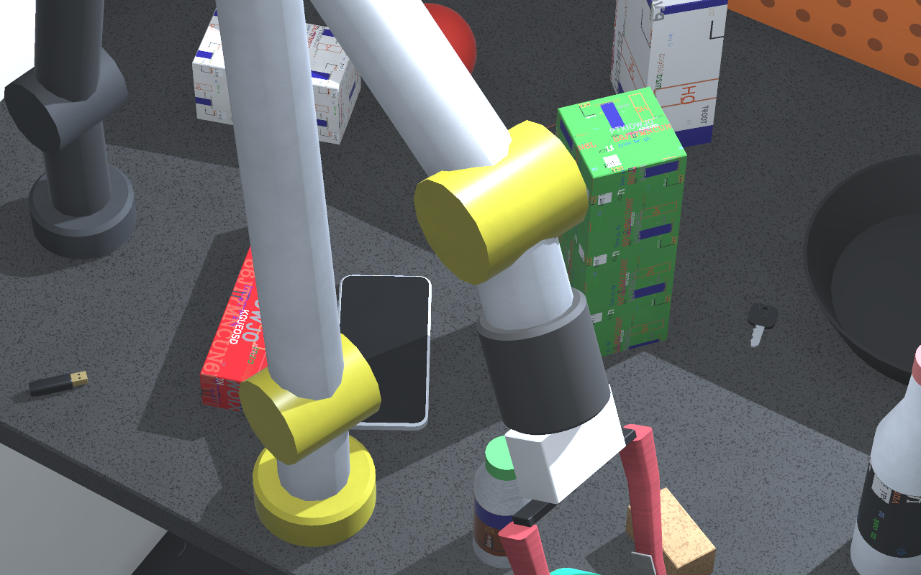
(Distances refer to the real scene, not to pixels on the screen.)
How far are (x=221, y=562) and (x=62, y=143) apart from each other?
0.977m

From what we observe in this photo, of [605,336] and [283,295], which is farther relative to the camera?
[605,336]

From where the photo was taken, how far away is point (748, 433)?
6.561 feet

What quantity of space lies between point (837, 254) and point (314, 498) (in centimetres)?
49.1

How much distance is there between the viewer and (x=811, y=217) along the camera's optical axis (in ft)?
6.839

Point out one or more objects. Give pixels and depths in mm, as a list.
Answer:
- box (624, 215): 1926 mm
- phone (391, 343): 2043 mm

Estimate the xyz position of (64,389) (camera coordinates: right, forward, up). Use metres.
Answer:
(-0.304, 2.015, -0.078)

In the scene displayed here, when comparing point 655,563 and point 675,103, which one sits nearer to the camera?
point 655,563

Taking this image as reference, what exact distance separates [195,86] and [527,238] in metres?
0.744

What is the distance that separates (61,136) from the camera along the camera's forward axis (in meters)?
1.989

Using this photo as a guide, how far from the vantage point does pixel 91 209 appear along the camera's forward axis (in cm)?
208.7

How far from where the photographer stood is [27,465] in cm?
254.4

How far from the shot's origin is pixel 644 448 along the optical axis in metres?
1.626

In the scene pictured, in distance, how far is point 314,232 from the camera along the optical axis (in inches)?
67.67

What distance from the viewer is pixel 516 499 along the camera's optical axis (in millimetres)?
1857

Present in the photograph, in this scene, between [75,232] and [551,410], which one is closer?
[551,410]

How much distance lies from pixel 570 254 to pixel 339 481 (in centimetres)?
25.3

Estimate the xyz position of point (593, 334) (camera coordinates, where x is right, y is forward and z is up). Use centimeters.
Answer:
(7.9, 154.9, -2.8)
